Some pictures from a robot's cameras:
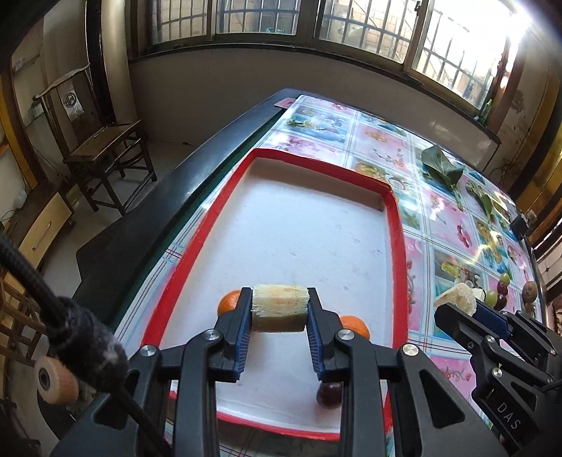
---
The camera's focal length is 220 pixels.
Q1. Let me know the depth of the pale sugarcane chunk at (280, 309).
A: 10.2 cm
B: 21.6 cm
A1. A

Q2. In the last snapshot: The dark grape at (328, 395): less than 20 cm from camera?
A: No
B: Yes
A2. B

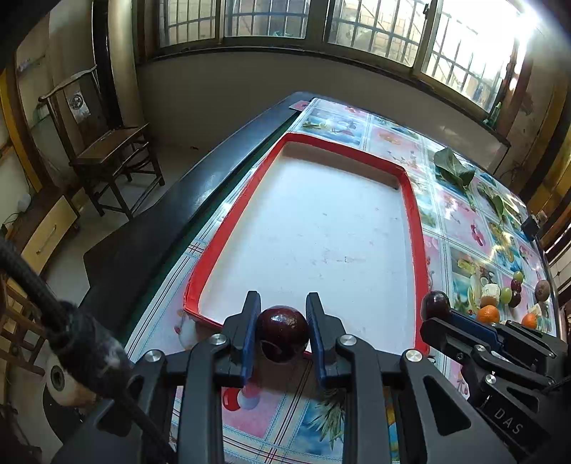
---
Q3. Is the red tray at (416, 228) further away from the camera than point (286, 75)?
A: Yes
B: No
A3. B

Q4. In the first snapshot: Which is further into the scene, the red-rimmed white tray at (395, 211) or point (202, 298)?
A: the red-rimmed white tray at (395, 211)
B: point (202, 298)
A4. A

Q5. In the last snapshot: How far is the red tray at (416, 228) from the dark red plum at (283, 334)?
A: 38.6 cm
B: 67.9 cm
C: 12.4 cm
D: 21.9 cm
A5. D

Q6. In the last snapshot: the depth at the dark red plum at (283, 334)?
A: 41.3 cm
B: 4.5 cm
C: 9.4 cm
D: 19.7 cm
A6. C

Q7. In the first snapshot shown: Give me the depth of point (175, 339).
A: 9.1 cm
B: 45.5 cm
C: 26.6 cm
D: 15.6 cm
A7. D

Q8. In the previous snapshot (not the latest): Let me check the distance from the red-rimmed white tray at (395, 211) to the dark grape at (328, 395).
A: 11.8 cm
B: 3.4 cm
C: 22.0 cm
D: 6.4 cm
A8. C

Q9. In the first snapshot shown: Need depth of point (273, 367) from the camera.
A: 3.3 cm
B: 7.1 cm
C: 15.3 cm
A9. C

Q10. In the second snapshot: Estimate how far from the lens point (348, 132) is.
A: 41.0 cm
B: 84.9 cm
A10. A

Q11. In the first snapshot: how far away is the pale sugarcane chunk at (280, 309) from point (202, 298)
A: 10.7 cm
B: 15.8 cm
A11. A

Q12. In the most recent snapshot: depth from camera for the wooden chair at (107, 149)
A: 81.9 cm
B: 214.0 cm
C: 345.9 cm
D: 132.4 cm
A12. A

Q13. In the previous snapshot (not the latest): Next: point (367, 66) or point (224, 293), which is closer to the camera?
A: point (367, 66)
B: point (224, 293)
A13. B

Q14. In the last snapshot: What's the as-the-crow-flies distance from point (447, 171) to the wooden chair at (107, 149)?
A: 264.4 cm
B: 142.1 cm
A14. B

